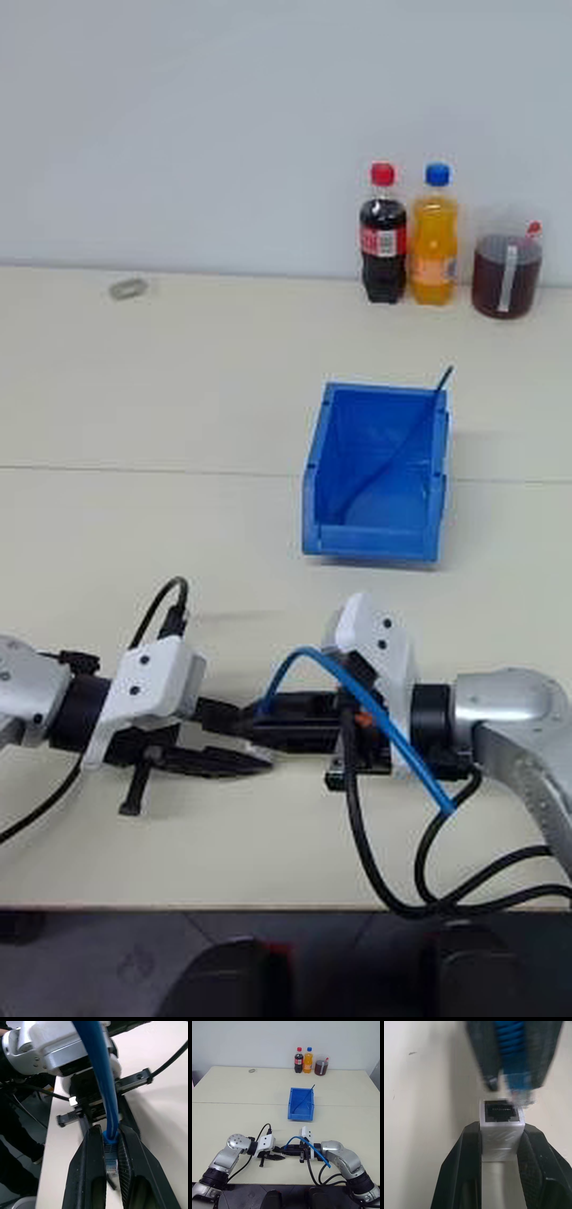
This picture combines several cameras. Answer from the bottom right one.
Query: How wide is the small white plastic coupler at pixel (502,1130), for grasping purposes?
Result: 20 millimeters.
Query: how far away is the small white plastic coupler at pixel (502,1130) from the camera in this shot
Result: 80 millimeters.
